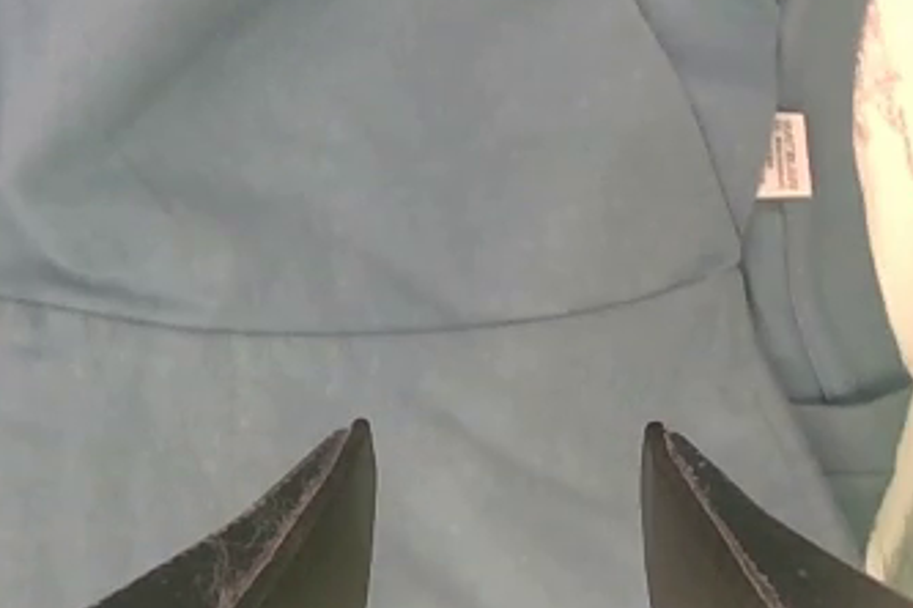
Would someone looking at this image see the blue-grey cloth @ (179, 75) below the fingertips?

No.

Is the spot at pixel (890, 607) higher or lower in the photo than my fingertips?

Lower.

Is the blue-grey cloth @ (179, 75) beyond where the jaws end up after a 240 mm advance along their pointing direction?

No.

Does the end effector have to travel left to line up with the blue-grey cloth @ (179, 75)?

Yes.

